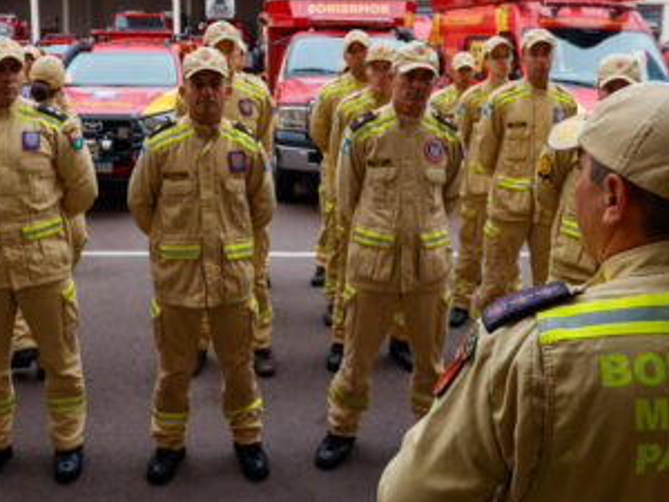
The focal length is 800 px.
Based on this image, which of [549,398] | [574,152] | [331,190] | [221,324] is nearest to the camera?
[549,398]

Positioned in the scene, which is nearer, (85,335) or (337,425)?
(337,425)

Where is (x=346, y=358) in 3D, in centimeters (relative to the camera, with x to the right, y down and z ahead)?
(6, 55, 430)

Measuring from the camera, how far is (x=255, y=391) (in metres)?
4.23

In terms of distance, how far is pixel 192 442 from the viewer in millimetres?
4452

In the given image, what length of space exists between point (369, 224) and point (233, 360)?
99 centimetres

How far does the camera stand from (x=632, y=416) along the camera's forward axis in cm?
133

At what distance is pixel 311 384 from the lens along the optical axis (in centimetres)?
523

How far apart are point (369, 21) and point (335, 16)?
492mm

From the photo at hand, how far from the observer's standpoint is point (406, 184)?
168 inches

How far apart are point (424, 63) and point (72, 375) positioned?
2.45 metres

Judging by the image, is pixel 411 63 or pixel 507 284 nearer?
pixel 411 63

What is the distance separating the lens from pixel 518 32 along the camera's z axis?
34.0 feet

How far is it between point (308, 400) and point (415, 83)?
6.72 ft

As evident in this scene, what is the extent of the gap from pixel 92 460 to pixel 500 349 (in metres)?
3.35

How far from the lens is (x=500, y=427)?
1434 mm

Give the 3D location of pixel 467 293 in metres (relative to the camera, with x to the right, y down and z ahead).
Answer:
(1.06, 0.33, 6.60)

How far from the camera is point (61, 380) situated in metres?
4.12

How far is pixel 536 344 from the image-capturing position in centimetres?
138

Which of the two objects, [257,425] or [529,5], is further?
[529,5]

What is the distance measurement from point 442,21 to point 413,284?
10.8 m

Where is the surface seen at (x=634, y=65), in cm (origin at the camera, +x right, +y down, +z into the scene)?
(199, -124, 537)

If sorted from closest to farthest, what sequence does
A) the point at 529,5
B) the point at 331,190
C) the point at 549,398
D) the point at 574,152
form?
the point at 549,398
the point at 574,152
the point at 331,190
the point at 529,5
